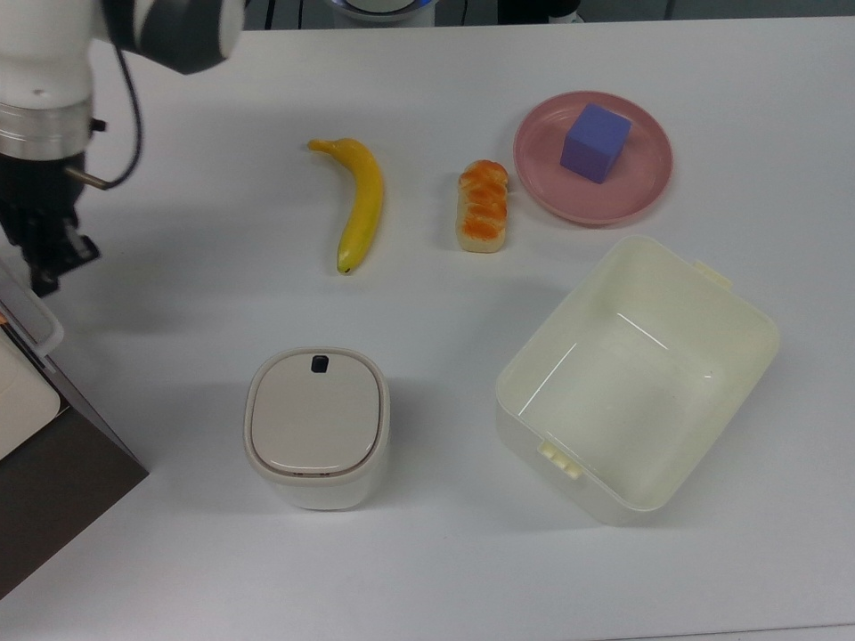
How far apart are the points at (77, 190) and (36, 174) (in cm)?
4.2
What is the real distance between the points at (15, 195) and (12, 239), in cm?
10.3
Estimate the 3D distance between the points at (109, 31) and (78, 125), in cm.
7.8
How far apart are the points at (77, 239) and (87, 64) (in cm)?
15.6
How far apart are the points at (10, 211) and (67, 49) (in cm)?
19.1
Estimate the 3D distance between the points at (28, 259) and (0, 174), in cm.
11.6
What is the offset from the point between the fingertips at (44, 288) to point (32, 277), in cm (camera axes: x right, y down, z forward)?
-0.1, -1.0, -2.1
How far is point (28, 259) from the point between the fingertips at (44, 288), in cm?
4.5
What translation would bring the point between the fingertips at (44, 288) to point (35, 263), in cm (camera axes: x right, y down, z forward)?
1.1, -2.2, -4.1
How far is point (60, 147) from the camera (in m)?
0.609
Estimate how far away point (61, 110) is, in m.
0.588
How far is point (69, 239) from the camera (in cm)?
67.5
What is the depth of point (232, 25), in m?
0.626
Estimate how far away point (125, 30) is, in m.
0.613
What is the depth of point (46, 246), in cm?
69.5
